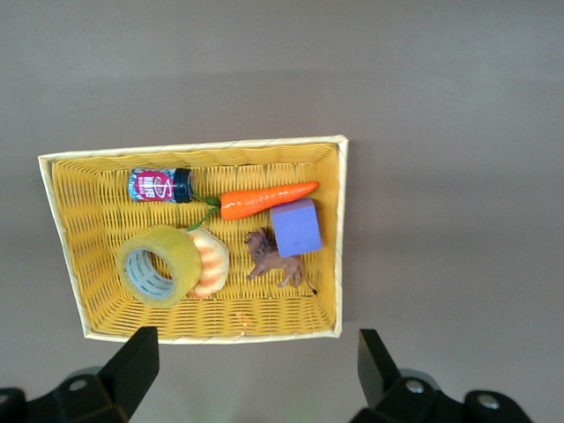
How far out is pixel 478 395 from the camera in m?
0.099

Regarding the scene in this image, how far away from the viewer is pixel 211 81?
45.7cm

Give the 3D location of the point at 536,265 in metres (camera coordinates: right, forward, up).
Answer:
(0.398, 0.534, -0.084)

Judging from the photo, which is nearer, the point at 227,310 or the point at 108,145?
the point at 108,145

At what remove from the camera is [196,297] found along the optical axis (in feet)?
1.718

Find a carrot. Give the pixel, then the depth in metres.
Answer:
[264, 200], 0.474 metres

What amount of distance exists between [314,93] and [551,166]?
0.361 meters

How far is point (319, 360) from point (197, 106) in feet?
1.489

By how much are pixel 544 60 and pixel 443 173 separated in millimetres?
190

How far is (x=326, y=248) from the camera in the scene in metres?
0.485

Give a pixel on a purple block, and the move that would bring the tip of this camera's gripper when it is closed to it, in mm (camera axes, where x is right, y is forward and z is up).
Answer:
[296, 226], offset (27, 291, 41)

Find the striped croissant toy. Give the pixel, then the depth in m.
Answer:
[211,261], 0.495 m

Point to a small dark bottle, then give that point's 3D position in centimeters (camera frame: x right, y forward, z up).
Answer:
(160, 185), at (-16.3, 45.1, 3.6)

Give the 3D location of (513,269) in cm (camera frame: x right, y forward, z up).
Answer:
(36.3, 53.5, -8.9)

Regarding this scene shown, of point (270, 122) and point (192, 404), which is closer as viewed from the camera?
point (270, 122)

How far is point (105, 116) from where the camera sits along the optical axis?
0.470m

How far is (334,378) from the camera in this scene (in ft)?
1.948

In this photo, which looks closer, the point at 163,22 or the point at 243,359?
the point at 163,22

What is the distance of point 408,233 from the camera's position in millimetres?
518

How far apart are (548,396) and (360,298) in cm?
40.0

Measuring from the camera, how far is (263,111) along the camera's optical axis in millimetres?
468
